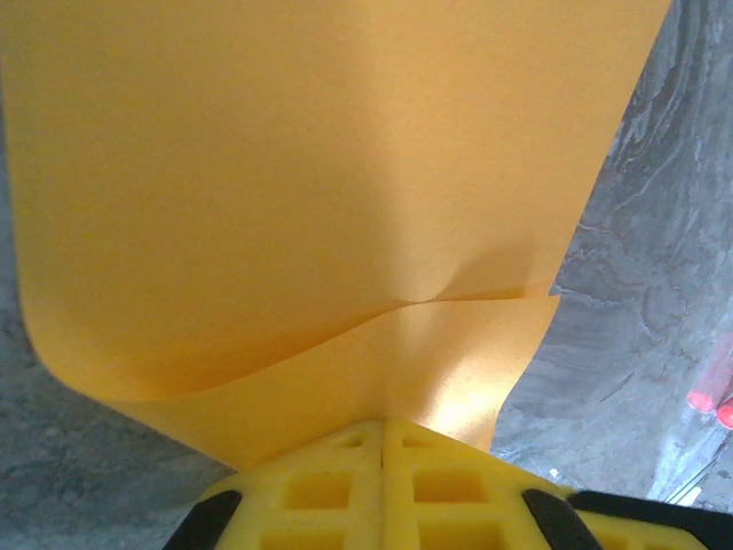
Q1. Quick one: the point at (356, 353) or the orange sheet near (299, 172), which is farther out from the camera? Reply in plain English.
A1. Between the orange sheet near (299, 172) and the point at (356, 353), the more distant from the lens is the point at (356, 353).

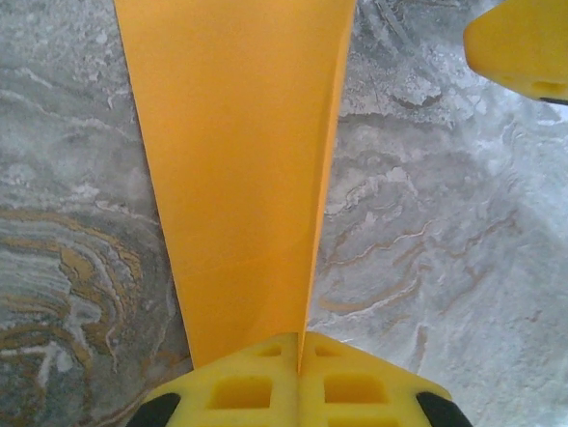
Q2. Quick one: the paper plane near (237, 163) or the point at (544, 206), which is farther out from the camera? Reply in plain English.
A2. Between the point at (544, 206) and the paper plane near (237, 163), the more distant from the lens is the point at (544, 206).

